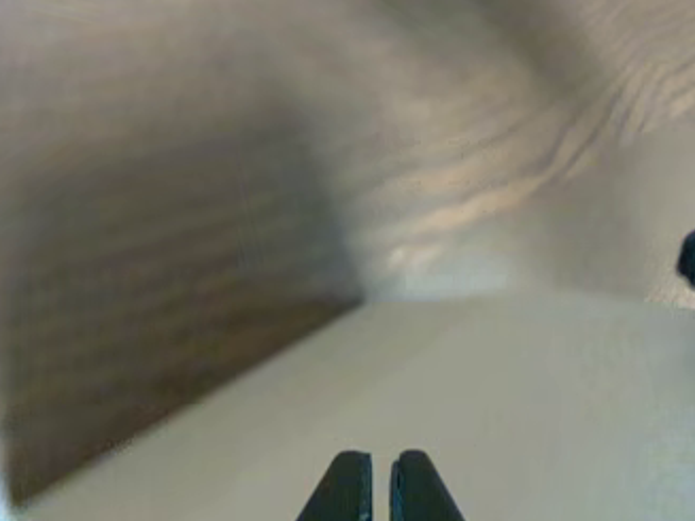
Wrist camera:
### Tell me the distance between the surface at <383, 405> and the surface at <513, 62>.
326 millimeters.

### Camera-wise, the surface at <217, 383> or the surface at <583, 39>, which is closer?
The surface at <217, 383>.

### Guess how far the surface at <634, 405> is from the lens.
201 millimeters.

### need distance the surface at <560, 373> to the surface at <634, 405>
36 millimeters.

### Measure how much further back the surface at <513, 62> is relative to the surface at <585, 341>.
239 millimeters.

### What distance is the surface at <560, 373> from the camera at?
234 millimeters.

### Any idea how far the surface at <217, 383> is from the surface at <583, 39>?
432 millimeters.

